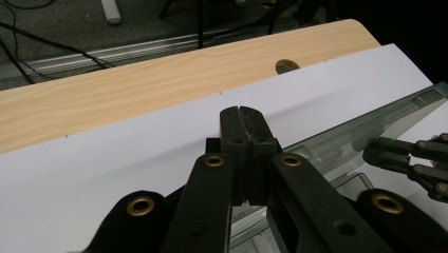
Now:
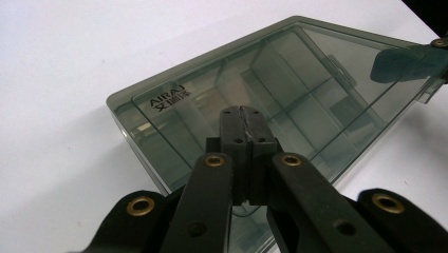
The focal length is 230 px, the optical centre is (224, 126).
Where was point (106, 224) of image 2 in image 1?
on the gripper
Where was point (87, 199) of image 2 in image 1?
out of view
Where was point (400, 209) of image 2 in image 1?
on the gripper
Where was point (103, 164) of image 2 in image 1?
out of view
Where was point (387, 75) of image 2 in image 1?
moved
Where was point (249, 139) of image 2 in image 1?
on the gripper
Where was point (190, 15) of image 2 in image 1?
hidden
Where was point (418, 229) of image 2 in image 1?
on the gripper
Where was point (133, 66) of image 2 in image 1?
hidden
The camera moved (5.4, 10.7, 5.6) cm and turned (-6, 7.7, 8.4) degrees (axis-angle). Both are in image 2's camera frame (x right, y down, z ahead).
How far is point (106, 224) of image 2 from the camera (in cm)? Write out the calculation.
In image 1: it moves with the camera, so can't triangulate
Depth ≈ 5.4 cm
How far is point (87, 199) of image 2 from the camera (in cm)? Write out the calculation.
In image 1: out of view, so can't triangulate
Depth ≈ 16.6 cm
